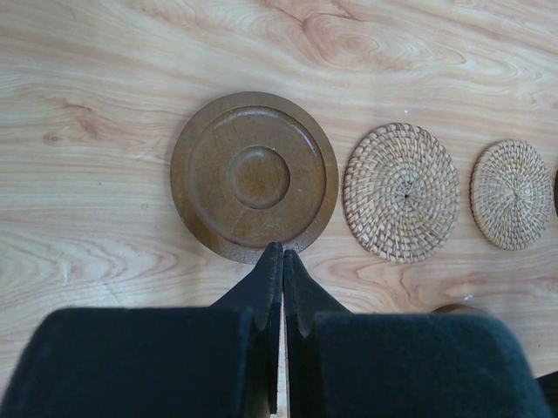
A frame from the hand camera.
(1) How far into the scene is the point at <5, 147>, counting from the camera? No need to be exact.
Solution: Approx. 18 cm.
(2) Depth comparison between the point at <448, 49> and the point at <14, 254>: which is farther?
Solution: The point at <448, 49>.
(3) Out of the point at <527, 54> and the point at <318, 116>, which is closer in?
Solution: The point at <318, 116>.
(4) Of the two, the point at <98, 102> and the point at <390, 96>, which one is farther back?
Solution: The point at <390, 96>.
